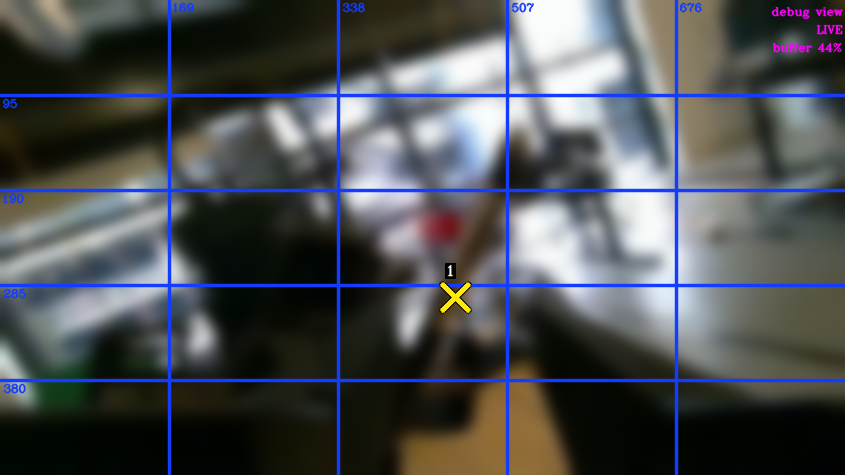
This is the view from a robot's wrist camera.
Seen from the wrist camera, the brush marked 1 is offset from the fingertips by 0.4 cm left.
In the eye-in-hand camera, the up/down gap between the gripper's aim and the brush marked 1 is 0.4 cm up.
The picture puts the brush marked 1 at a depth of 10.8 cm.
